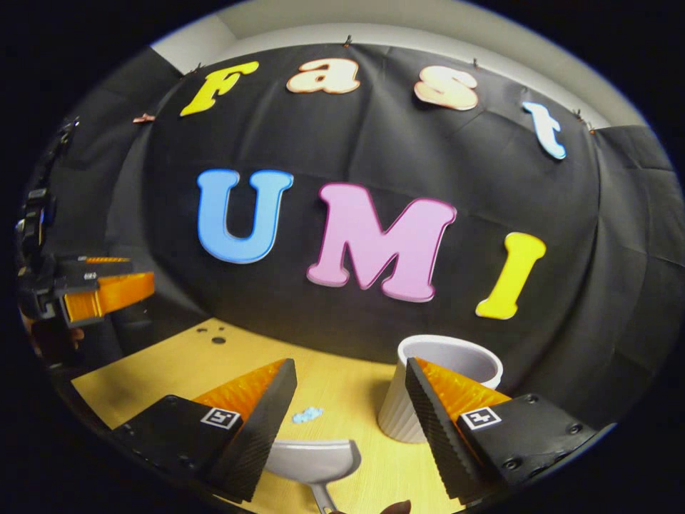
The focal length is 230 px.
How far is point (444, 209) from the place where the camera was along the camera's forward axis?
0.528m

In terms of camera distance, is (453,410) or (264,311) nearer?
(453,410)

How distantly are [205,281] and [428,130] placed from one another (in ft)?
2.880

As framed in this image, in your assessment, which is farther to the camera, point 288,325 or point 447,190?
point 288,325

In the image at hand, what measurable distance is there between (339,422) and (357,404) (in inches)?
3.49

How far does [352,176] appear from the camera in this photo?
21.48 inches

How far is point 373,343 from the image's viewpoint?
2.170ft

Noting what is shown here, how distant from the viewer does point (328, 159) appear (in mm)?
546

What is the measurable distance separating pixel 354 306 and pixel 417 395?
537 mm

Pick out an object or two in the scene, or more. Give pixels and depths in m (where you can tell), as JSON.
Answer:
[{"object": "dustpan", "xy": [312, 460]}, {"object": "desk", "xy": [178, 370], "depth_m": 0.415}, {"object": "white garbage bin", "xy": [401, 407], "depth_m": 0.311}]

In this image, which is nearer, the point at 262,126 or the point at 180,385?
the point at 180,385

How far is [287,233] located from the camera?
0.612 meters

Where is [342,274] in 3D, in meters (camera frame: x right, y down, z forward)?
(0.001, 0.053, 0.606)

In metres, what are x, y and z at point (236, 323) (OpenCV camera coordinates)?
(-0.386, 0.271, 0.731)

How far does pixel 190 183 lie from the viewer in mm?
577

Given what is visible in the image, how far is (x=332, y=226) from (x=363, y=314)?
0.296 m

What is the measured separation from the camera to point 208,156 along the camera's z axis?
1.822 feet

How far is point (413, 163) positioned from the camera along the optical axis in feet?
1.692
